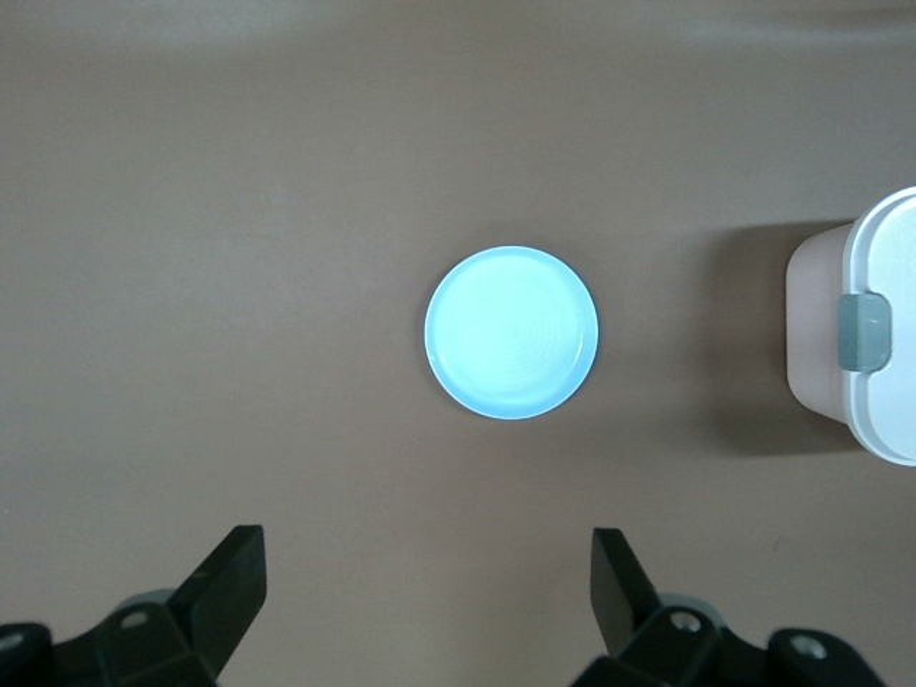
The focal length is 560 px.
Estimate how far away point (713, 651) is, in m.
0.098
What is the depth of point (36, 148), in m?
0.594
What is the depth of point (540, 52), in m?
0.593
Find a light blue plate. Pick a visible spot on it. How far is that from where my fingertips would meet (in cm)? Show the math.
Where the fingertips would meet: at (427, 559), depth ~ 16.4 cm
Light blue plate: at (510, 315), depth ~ 60.6 cm
Forward = object depth - fingertip depth = 60.6 - 16.4 = 44.2 cm
Right of the fingertips ~ 6.2 cm
Down from the fingertips ~ -9.9 cm
Distance = sqrt(forward**2 + right**2 + down**2) = sqrt(44.2**2 + 6.2**2 + (-9.9)**2) = 45.7 cm
